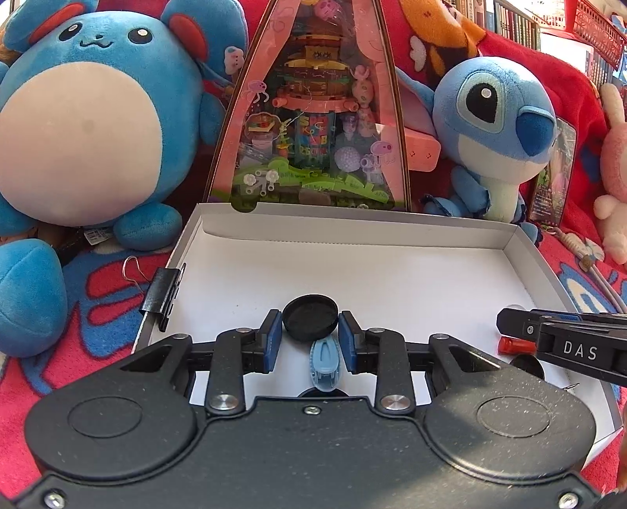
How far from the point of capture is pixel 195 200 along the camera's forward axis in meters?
0.237

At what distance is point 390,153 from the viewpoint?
0.206 metres

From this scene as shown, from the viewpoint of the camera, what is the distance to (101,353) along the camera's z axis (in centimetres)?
13.6

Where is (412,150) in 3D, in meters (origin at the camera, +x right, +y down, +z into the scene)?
(0.087, -0.084, 0.235)

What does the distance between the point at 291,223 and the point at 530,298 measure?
224mm

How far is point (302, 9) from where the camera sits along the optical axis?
0.459ft

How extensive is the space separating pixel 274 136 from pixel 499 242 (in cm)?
23.0

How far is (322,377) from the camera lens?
5.33 inches

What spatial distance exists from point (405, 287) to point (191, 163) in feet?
0.626

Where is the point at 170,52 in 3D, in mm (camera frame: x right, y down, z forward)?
(-99, -137, 154)

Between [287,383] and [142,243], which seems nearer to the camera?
[287,383]

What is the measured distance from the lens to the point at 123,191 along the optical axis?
0.169 m

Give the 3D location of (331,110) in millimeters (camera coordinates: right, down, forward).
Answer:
(14, -100, 198)

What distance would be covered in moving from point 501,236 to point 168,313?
286mm

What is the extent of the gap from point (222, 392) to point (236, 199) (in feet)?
0.588

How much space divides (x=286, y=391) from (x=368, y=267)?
0.377ft

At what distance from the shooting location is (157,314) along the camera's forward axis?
0.142 metres

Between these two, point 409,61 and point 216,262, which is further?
point 409,61

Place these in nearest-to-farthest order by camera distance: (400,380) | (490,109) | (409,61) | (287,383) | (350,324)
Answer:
(400,380) < (350,324) < (287,383) < (490,109) < (409,61)

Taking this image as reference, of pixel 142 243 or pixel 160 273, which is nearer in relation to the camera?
pixel 160 273

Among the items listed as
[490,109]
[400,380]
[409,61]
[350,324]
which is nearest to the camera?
[400,380]

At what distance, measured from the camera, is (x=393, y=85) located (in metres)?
0.168

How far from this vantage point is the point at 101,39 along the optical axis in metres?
0.117
